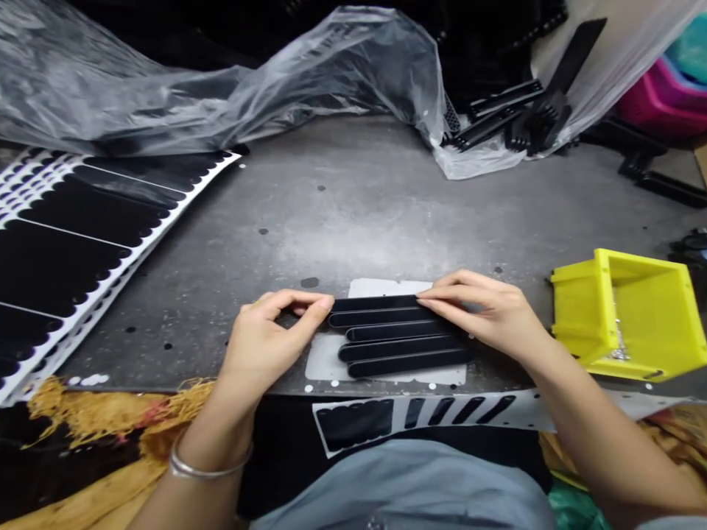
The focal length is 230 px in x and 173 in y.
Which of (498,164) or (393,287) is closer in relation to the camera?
(393,287)

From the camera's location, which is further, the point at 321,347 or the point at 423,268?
the point at 423,268

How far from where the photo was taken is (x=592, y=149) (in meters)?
0.387

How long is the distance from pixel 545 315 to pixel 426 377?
0.629ft

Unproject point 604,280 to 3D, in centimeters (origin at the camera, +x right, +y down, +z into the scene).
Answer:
(27.3, 2.3, 21.9)

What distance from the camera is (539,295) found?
11.47 inches

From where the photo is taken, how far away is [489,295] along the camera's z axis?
0.193 meters

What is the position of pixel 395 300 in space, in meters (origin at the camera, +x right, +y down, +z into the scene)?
(0.055, 0.060, 0.290)

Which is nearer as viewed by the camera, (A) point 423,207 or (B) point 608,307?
(B) point 608,307

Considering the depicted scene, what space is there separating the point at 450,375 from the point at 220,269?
1.049 ft

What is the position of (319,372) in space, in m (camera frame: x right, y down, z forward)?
(-0.035, 0.156, 0.262)

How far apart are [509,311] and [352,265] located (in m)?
0.188

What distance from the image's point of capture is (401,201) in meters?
0.341

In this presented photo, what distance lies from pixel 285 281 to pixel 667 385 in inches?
20.55

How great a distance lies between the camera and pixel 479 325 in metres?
0.203

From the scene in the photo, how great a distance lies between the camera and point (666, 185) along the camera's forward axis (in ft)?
1.147

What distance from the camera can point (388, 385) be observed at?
0.257 metres

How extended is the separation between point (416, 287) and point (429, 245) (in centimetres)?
8.2

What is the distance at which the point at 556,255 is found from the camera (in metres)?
0.314

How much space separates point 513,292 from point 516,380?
0.570 ft

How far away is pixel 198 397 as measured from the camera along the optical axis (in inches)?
8.99
